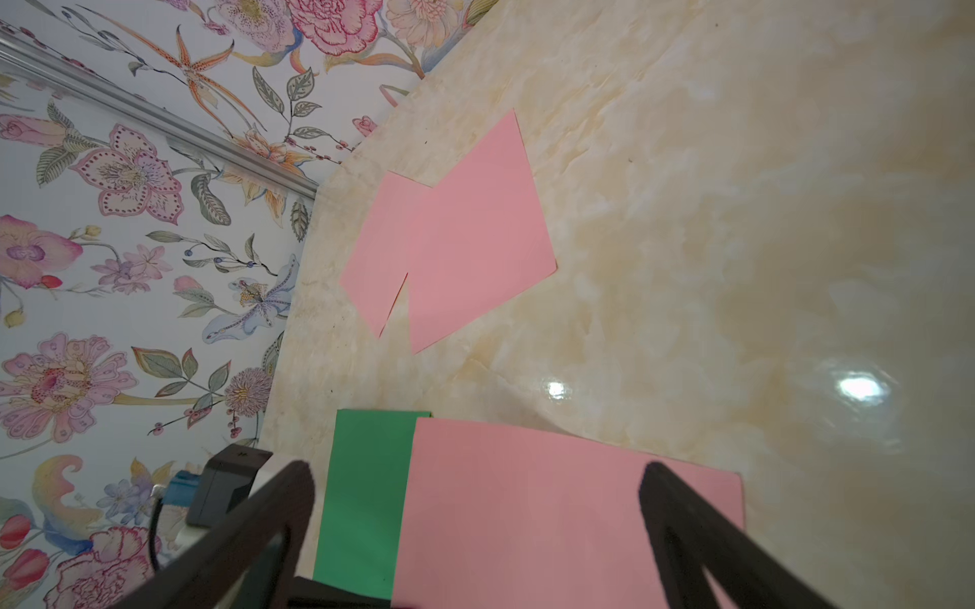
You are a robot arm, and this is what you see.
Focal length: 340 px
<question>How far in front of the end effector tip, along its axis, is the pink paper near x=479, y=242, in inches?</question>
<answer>approx. 10.3 inches</answer>
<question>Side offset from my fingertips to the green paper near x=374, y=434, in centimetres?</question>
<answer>left: 11.5 centimetres</answer>
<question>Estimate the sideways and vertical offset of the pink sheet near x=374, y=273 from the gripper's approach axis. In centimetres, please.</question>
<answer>left: 15.0 centimetres and down: 10.7 centimetres</answer>
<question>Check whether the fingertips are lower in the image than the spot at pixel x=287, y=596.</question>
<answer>no</answer>
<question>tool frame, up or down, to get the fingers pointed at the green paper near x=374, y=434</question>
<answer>down</answer>
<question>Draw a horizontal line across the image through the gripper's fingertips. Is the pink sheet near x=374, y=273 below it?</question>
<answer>no</answer>
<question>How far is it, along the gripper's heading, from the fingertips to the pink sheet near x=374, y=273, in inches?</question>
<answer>approx. 15.0 inches</answer>
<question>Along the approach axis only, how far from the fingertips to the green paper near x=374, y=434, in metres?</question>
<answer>approx. 0.207 metres</answer>
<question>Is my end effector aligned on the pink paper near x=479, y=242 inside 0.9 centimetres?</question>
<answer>no</answer>
